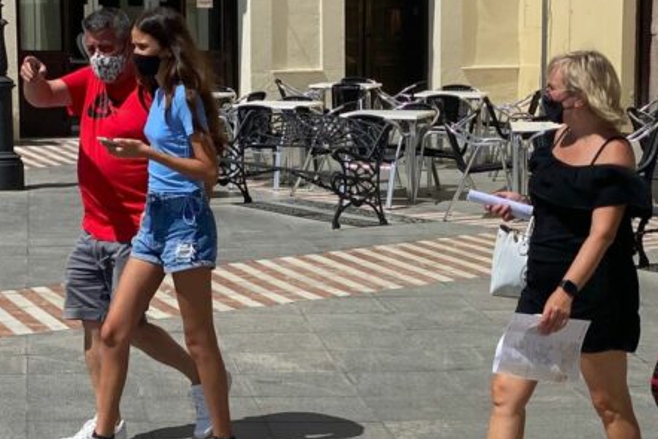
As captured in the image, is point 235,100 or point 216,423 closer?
point 216,423

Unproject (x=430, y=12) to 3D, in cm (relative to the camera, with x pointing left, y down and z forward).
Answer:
(-137, -278, 2313)

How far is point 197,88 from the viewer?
638 cm

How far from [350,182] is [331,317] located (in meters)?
3.99

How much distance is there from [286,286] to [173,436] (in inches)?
147

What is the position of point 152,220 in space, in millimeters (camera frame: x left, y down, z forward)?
(660, 6, 6459)

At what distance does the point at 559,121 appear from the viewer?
5.65 meters

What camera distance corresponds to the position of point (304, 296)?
1059cm

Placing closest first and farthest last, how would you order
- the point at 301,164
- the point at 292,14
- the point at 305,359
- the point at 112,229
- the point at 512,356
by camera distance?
the point at 512,356, the point at 112,229, the point at 305,359, the point at 301,164, the point at 292,14

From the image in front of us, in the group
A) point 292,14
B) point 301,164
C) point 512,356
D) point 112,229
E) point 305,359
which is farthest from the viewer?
point 292,14

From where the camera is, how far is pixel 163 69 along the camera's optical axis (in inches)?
251

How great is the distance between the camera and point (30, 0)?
20794mm

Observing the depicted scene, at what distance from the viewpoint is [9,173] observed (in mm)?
15809

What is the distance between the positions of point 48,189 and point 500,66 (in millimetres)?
9177

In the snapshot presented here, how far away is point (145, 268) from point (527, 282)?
1.54m

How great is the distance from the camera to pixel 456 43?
75.8 ft

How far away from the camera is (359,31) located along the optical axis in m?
23.0

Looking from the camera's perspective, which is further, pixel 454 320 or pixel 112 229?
pixel 454 320

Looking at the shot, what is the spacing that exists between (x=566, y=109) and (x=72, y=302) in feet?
7.50

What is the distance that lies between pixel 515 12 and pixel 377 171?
33.6 feet

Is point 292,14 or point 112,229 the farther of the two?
point 292,14

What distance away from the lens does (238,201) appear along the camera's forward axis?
1514 cm

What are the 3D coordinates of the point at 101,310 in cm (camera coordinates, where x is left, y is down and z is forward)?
(90, 36, 685)
